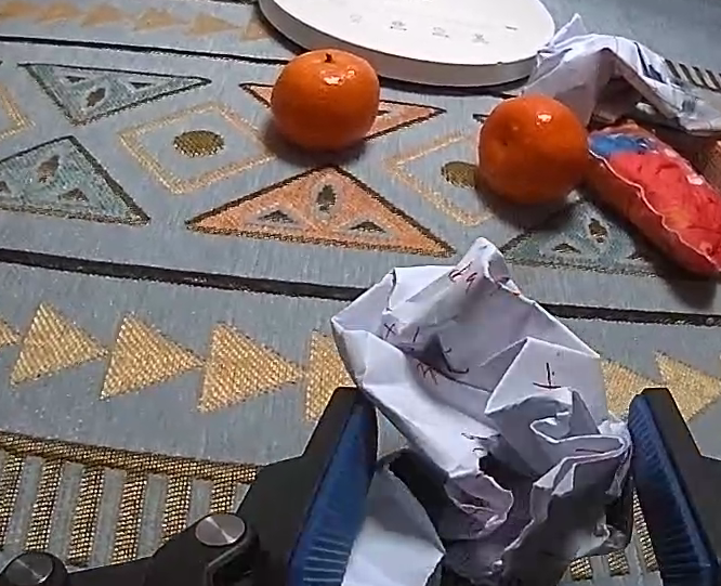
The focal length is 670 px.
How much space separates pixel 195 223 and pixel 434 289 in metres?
0.111

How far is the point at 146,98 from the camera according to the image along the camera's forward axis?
249 mm

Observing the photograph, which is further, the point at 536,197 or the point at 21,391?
the point at 536,197

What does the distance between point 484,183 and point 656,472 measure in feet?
0.552

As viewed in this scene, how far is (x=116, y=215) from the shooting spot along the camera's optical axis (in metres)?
0.204

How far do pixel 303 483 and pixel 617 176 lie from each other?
0.186m

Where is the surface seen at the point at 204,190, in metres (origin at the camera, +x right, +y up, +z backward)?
(-0.053, 0.033, -0.218)

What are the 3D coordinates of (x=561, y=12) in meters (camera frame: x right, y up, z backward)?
(0.123, 0.178, -0.381)

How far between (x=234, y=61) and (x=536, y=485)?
0.235 m

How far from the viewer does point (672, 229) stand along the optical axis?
216mm

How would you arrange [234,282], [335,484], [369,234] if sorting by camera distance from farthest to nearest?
1. [369,234]
2. [234,282]
3. [335,484]

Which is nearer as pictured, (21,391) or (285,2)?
(21,391)

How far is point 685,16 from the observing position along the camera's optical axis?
0.402m

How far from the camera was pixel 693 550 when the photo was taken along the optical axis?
72mm

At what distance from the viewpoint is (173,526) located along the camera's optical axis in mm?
142

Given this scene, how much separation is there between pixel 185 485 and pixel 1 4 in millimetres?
275

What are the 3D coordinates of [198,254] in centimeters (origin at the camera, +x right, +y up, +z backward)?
(-5.0, 1.1, -19.9)

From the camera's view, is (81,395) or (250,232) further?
(250,232)

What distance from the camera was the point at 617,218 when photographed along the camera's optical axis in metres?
0.243

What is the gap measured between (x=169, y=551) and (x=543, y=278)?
0.539 ft

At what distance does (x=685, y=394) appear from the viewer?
0.187m

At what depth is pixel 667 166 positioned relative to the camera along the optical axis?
23.1cm

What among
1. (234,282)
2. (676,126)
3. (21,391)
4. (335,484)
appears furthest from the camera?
(676,126)
